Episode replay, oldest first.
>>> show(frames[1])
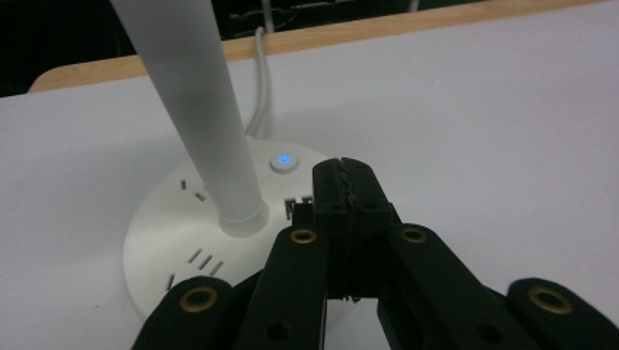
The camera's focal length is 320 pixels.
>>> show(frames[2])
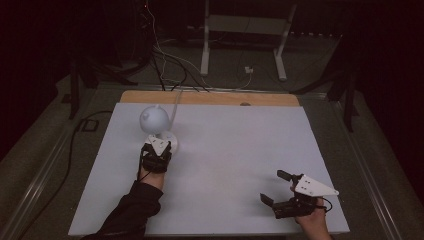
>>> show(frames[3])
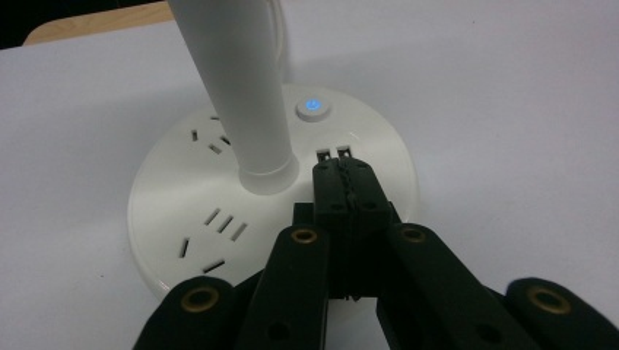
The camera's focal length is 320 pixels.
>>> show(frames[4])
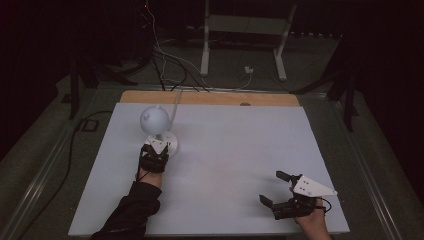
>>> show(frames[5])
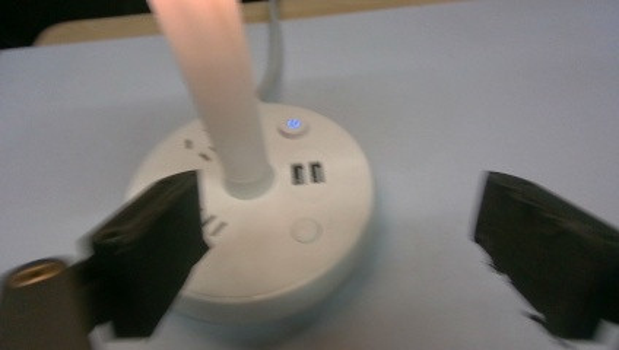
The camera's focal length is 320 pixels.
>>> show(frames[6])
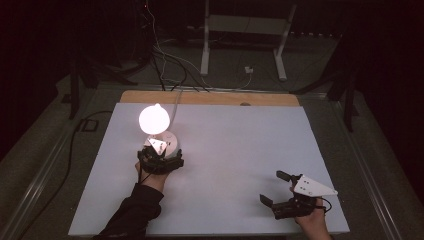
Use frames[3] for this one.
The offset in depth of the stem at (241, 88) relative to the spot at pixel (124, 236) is -0.066 metres.
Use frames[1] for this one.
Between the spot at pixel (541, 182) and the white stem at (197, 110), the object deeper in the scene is the spot at pixel (541, 182).
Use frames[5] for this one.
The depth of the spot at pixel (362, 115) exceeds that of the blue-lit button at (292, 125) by 0.052 metres.
